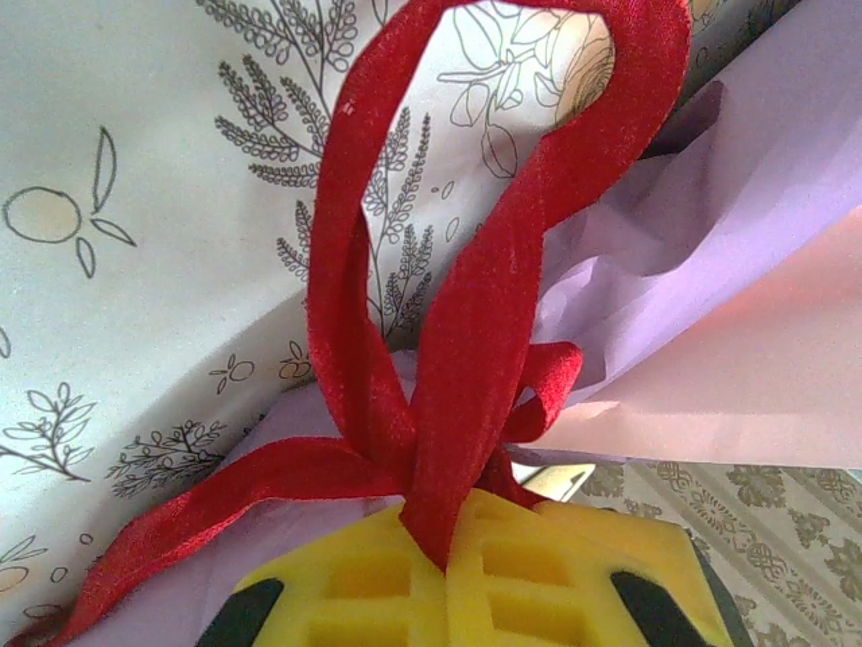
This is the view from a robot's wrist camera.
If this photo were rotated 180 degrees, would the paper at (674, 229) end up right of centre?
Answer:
no
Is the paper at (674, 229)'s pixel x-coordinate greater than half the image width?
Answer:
yes
